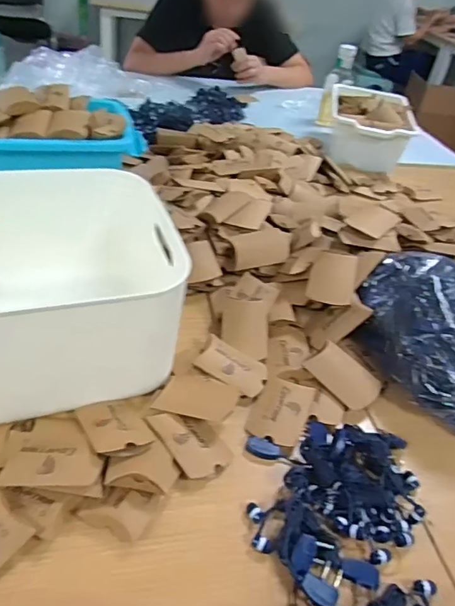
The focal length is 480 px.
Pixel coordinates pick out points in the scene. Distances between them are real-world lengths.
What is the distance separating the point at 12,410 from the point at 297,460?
0.296m

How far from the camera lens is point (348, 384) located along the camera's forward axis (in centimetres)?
57.1

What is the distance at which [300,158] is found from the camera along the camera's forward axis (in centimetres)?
99.9

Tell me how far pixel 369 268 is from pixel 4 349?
1.518ft

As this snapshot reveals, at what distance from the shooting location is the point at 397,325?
0.581 m

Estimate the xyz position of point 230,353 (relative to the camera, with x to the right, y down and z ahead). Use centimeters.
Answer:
(0.4, 6.1, 58.4)

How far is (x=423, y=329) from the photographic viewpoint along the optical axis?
56.0 cm

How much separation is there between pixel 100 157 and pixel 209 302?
0.919 ft

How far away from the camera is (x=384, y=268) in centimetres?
65.4

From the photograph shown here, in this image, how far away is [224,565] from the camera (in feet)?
1.380

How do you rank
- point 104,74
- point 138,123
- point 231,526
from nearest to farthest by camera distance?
point 231,526 → point 138,123 → point 104,74

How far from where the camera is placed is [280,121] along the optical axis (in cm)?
141.0

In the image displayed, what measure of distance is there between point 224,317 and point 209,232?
17.9cm

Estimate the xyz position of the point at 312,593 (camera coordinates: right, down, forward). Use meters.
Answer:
(0.069, 0.235, 0.398)

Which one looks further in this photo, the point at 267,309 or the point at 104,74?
the point at 104,74

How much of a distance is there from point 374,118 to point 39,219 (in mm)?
808

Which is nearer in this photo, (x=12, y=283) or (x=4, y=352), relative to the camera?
(x=4, y=352)

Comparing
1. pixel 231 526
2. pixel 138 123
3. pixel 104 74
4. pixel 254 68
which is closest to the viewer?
pixel 231 526

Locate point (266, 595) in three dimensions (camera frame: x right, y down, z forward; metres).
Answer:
(0.032, 0.241, 0.406)

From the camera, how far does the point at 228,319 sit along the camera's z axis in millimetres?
627

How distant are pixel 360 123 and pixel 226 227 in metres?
0.555

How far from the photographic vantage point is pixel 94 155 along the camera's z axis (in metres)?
0.709

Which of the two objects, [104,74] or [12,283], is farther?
[104,74]
